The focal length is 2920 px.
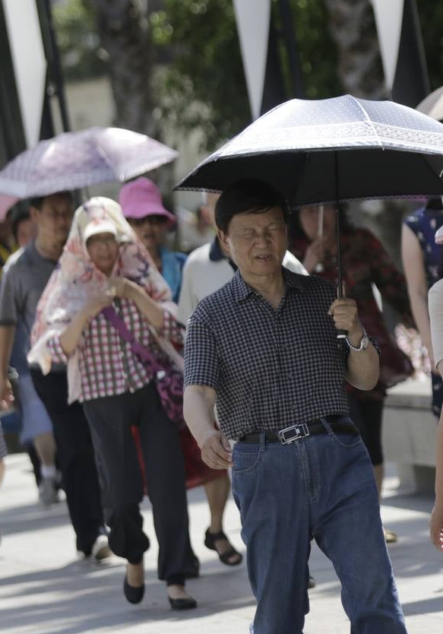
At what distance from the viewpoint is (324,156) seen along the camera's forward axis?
32.9 ft

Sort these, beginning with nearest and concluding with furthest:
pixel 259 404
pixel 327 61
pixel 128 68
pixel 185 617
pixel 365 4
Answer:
pixel 259 404, pixel 185 617, pixel 365 4, pixel 128 68, pixel 327 61

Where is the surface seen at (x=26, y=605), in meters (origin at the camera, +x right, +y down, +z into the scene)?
(-0.97, 1.43, 14.49)

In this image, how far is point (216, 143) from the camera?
51.8m

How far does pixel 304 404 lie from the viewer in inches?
339

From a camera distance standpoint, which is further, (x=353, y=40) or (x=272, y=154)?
(x=353, y=40)

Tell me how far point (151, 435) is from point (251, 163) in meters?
3.65

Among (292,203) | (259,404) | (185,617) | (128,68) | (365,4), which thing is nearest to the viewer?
(259,404)

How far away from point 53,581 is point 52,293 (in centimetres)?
223

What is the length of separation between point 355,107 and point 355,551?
1362 millimetres

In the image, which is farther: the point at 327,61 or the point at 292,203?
the point at 327,61

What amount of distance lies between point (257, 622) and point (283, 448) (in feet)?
1.71

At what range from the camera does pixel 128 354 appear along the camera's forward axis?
13547 mm

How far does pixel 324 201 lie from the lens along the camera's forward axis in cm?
1005

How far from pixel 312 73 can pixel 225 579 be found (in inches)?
1201

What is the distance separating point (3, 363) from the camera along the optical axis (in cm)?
1698

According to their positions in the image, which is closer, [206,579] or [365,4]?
[206,579]

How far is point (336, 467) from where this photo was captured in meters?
8.55

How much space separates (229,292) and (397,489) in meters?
9.88

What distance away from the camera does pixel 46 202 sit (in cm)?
1650

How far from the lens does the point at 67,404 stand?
16.2m

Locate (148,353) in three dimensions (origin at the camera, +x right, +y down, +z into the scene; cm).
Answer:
(-34, 17, 1361)

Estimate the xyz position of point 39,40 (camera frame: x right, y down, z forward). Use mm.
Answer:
(-1520, -2312, 24414)
